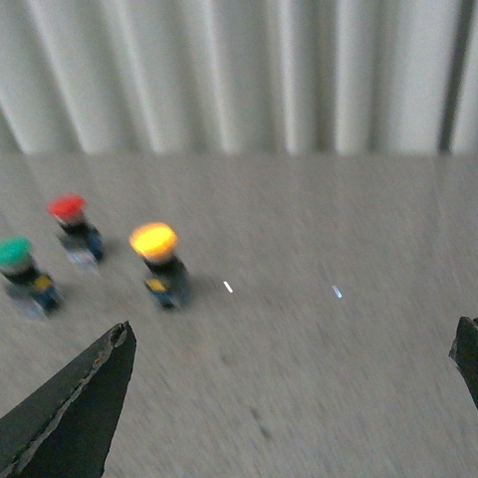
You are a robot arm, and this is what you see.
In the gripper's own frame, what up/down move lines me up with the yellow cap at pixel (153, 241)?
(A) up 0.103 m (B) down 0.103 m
(B)

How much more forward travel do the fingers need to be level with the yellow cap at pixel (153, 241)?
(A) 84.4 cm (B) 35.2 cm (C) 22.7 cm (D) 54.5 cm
(C)

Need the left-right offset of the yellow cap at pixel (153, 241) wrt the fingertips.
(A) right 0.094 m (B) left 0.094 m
(B)

